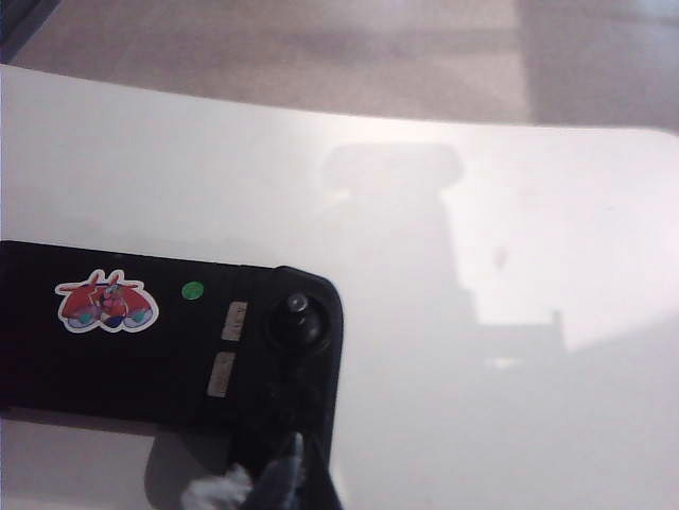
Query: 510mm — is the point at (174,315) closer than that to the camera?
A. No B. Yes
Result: B. Yes
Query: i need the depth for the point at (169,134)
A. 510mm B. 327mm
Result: B. 327mm
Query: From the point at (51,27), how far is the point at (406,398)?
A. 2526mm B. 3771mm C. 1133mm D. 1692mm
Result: D. 1692mm
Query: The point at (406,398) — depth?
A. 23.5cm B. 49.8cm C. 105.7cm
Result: A. 23.5cm
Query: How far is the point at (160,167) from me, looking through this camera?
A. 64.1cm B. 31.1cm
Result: B. 31.1cm
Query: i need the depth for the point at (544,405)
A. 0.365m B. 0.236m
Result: B. 0.236m
